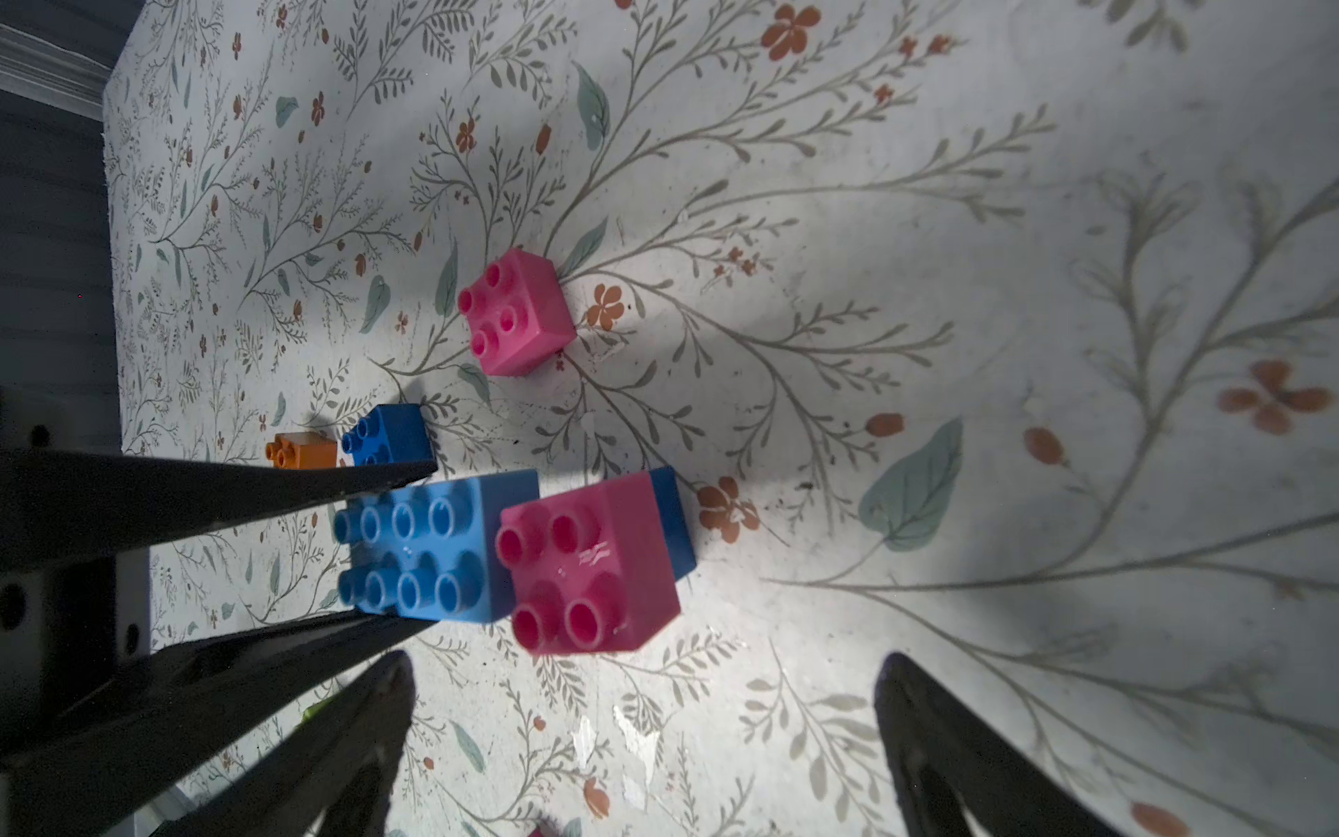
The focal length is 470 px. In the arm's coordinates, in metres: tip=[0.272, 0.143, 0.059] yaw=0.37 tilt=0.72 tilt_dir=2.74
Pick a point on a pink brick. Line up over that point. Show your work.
Pink brick: pixel (513, 306)
Spot straight below the gripper: (745, 596)
Offset right in the image ≈ -0.071 m
Offset up in the image ≈ 0.083 m
Image right, in the arm's axes = (cos(yaw), sin(yaw)) = (cos(0.37), sin(0.37)) = (0.932, 0.362)
Image up, in the arm's axes = (-sin(yaw), cos(yaw)) = (-0.362, 0.932)
Move = offset right * image right + offset up * image up = -0.071 * (0.932, 0.362) + 0.083 * (-0.362, 0.932) = (-0.096, 0.052) m
Target = tip + move = (0.272, 0.143) + (-0.096, 0.052) = (0.176, 0.195) m
Length of the move = sqrt((-0.096)^2 + 0.052^2) = 0.109 m
Lined up to begin with (within 0.02 m)? 0.109 >= 0.02, so no
